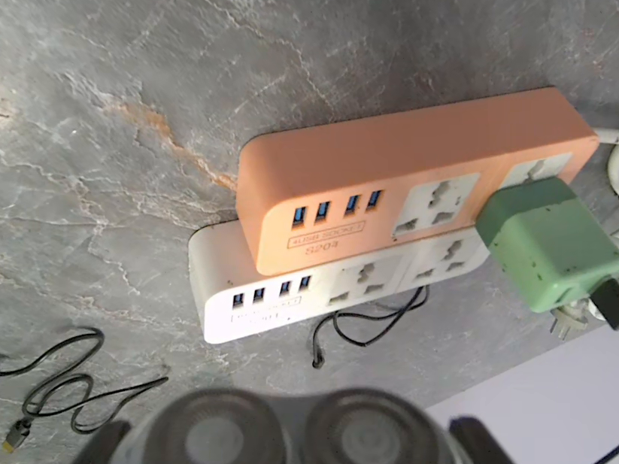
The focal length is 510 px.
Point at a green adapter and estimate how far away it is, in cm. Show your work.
Position in the image: (547, 247)
Opposite edges: (504, 271), (590, 211)
Apparent size = √((590 - 504)² + (271 - 211)²) = 105 px
Physical size ≈ 4.4 cm
Depth = focal length · physical size / apparent size = 510 · 4.4 / 105 = 21.4 cm
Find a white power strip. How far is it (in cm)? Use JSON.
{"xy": [250, 308], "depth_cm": 22.7}
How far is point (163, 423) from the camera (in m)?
0.067
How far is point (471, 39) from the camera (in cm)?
19.7
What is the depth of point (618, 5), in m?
0.213
